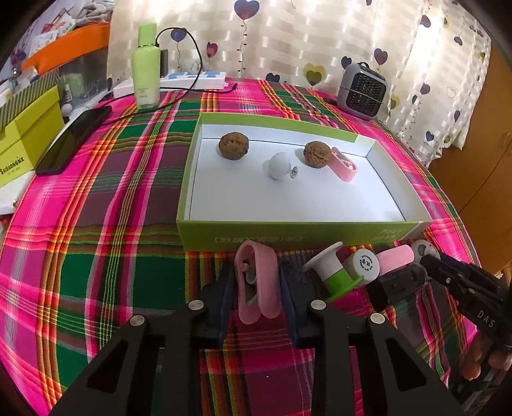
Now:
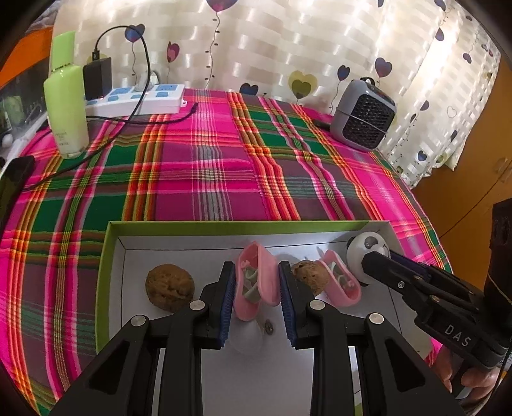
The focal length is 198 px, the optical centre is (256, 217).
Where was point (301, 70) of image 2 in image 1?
[312, 62]
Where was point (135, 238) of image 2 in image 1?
[212, 126]
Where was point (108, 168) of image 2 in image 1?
[181, 110]
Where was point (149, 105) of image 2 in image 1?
[202, 82]
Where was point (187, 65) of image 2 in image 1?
[224, 60]
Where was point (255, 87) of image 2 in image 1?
[277, 76]
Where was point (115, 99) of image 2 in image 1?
[174, 78]
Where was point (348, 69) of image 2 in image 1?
[349, 59]
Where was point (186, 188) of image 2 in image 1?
hidden
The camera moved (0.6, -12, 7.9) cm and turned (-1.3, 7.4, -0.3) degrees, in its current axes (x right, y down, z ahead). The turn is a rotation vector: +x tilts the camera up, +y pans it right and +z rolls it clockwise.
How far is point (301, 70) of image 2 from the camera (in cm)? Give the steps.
In image 1: (312, 62)
Lens distortion: too large to triangulate
Depth ≈ 36.2 cm
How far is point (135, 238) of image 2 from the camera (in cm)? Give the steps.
In image 1: (212, 126)
Lens distortion: too large to triangulate
Depth ≈ 11.1 cm
